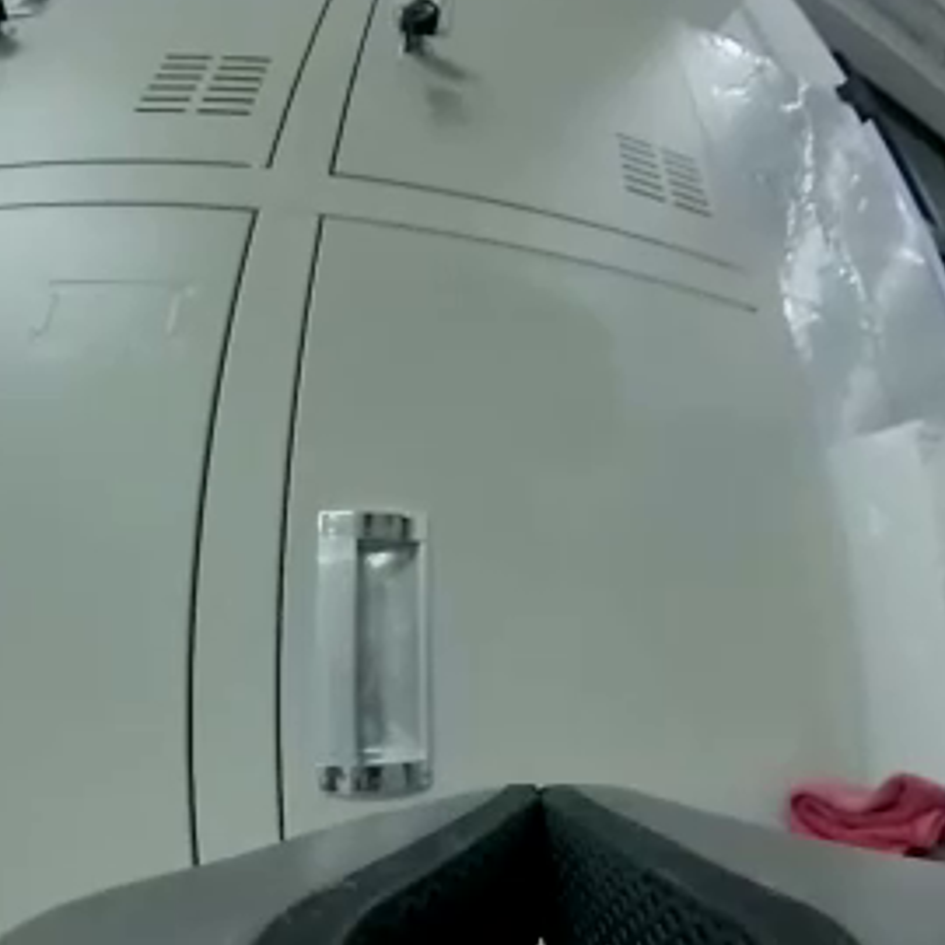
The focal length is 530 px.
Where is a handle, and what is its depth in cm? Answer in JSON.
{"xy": [376, 698], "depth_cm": 18.8}
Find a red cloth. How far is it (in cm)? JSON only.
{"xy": [911, 813], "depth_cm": 18.2}
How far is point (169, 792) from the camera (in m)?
0.155
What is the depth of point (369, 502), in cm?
20.4
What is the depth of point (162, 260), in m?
0.195
